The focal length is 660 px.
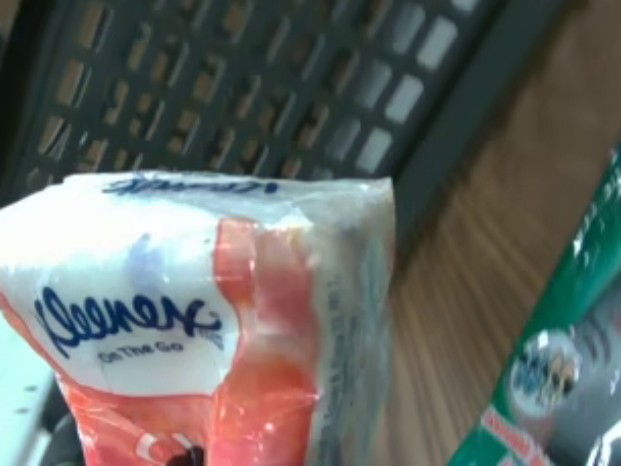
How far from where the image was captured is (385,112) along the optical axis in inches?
15.88

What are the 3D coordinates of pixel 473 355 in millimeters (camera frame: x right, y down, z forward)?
(76, 58, 318)

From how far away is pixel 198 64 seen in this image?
1.219 ft

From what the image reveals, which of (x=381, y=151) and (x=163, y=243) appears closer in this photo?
(x=163, y=243)

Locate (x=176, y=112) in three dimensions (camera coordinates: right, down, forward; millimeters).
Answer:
(-79, -70, 382)

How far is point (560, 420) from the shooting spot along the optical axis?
223 millimetres

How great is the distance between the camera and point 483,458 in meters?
0.251

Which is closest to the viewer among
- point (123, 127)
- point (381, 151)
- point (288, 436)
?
point (288, 436)

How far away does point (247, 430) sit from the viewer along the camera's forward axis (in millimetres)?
73

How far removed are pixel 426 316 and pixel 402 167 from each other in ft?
0.319

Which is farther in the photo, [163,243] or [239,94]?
[239,94]

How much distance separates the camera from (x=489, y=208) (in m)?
0.365

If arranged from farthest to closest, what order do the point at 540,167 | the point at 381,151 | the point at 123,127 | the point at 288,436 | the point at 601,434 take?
the point at 381,151 → the point at 123,127 → the point at 540,167 → the point at 601,434 → the point at 288,436

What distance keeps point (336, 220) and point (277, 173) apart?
339mm

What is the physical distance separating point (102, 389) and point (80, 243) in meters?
0.023

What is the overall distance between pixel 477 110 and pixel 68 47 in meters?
0.245

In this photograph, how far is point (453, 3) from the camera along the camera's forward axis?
380mm

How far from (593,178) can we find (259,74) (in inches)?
7.37

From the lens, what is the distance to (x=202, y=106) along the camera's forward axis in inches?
15.12

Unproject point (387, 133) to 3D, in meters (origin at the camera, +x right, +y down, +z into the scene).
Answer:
(0.046, -0.061, 0.409)

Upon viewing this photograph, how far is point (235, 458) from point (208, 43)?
326mm

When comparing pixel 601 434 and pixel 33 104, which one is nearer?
pixel 601 434

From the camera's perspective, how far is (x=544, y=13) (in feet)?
1.299
